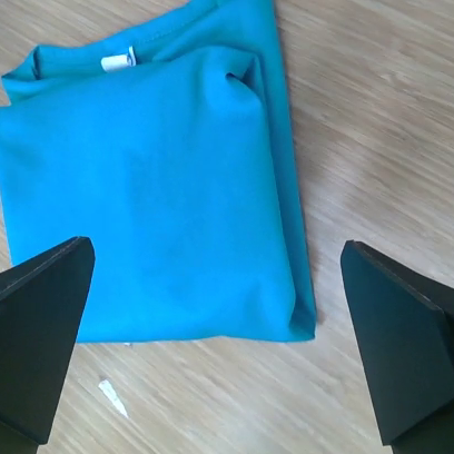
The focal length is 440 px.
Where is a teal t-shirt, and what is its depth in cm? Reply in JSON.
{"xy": [159, 157], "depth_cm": 27.1}
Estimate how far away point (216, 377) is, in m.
0.310
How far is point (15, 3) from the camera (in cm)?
34.0
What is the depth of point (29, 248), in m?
0.313
